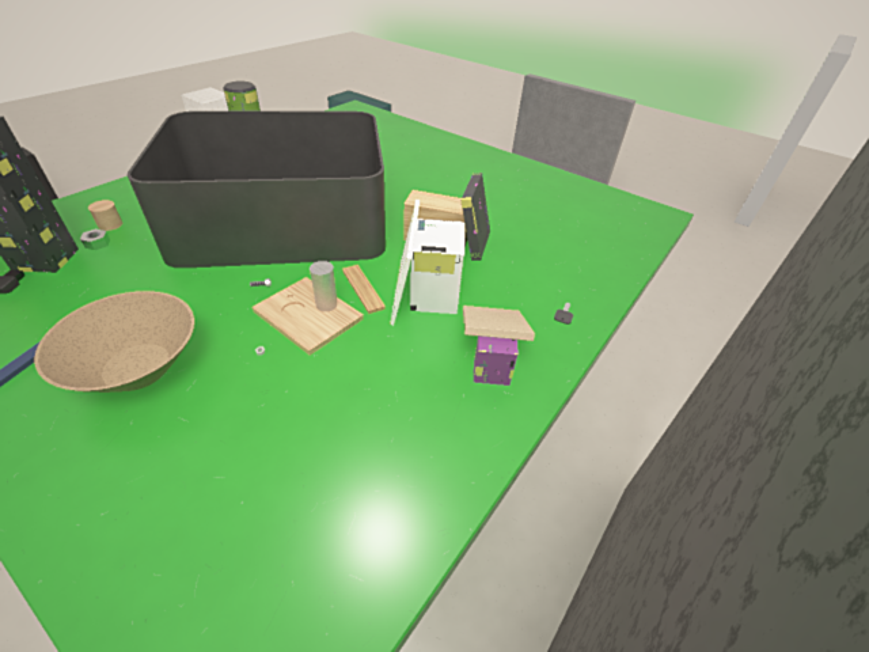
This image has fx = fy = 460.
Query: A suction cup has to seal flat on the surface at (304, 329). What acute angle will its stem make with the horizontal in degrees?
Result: 90°
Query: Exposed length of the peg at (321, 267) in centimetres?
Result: 6.4cm
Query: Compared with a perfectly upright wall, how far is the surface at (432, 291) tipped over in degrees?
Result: 0°
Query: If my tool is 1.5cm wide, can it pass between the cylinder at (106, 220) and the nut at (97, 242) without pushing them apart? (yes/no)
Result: Yes
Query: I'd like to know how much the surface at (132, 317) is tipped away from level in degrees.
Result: 52°
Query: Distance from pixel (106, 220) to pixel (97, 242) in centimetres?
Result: 5.6cm
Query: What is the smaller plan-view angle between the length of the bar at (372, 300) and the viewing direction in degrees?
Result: 31°
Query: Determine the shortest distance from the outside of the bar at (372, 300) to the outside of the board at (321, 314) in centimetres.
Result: 1.3cm
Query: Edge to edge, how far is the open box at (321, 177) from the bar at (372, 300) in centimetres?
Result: 2.0cm
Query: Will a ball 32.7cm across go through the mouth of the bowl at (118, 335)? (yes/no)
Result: No
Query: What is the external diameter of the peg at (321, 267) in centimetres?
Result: 3.0cm
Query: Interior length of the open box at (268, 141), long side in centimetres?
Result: 34.3cm
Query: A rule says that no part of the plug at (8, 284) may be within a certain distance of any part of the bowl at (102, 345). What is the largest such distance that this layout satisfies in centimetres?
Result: 19.5cm
